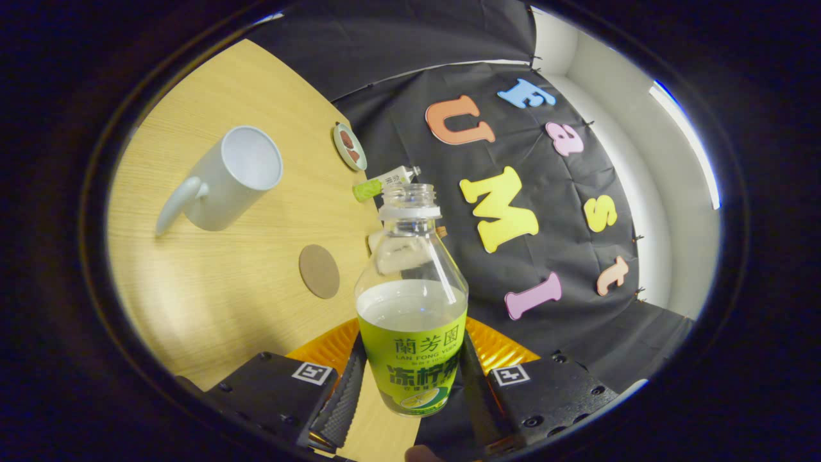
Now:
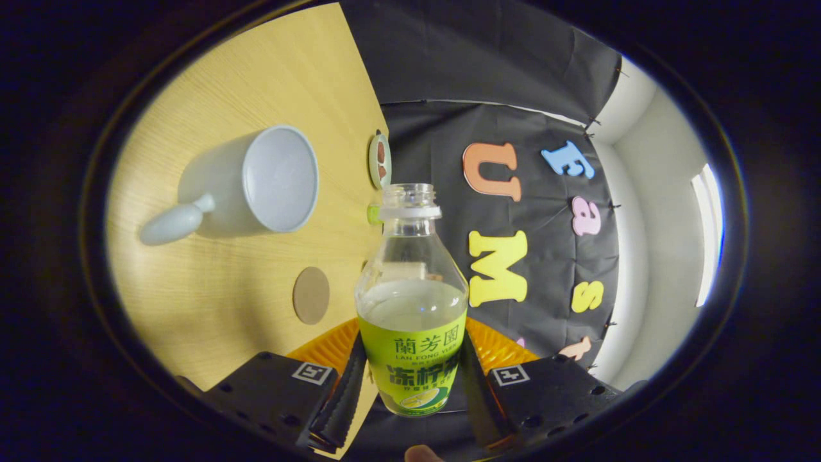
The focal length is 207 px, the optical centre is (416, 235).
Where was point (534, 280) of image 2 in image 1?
[540, 209]
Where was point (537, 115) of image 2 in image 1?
[480, 64]
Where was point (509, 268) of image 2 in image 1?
[511, 204]
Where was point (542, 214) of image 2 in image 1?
[522, 146]
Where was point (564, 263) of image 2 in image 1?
[562, 185]
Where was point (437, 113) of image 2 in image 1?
[387, 91]
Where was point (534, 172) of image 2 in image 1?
[498, 113]
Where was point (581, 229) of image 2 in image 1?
[565, 150]
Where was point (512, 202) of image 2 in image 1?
[488, 143]
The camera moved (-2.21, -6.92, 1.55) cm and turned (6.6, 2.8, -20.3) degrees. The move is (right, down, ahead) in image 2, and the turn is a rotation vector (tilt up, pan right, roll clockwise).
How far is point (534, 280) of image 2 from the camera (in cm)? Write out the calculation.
In image 1: (540, 209)
Lens distortion: too large to triangulate
Depth: about 82.4 cm
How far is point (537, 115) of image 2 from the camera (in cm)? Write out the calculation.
In image 1: (480, 64)
Lens distortion: too large to triangulate
Depth: about 87.8 cm
